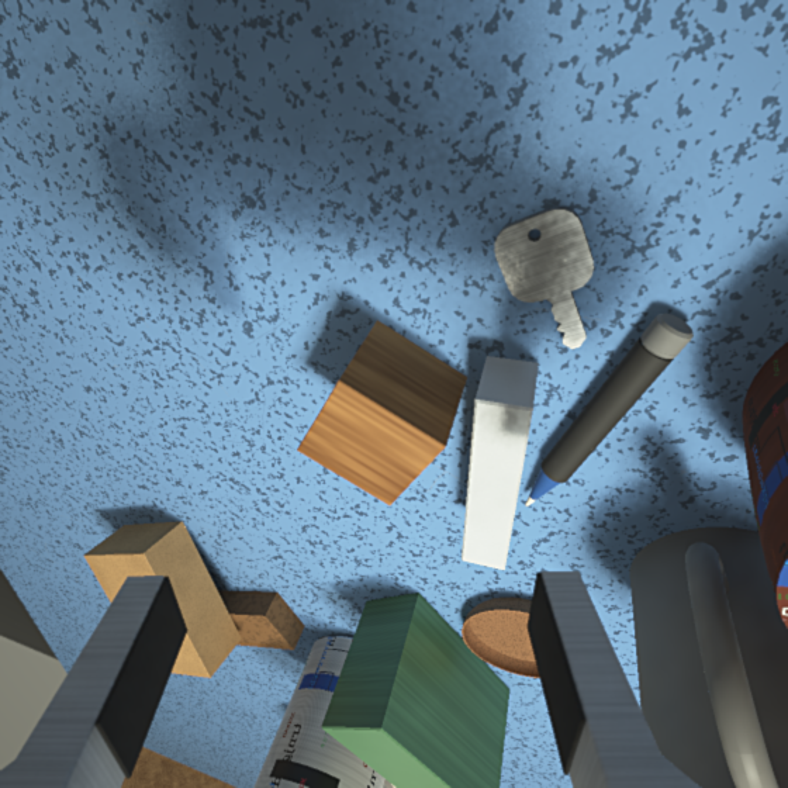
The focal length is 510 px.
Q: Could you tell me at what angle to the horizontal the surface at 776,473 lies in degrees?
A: 85 deg
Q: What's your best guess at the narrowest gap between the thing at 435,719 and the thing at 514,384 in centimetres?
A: 8.3 cm
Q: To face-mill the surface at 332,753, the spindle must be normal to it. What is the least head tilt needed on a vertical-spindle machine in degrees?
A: 90 deg
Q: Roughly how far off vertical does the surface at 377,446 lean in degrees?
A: 90 deg
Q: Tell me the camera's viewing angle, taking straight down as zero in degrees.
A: 41 deg
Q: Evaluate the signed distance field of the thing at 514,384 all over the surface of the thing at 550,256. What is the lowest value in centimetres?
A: 1.2 cm
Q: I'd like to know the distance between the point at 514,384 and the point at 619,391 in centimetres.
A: 3.4 cm
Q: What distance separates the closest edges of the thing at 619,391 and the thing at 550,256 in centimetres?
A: 1.4 cm
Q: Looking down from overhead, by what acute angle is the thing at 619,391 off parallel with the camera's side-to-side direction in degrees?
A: 72 deg
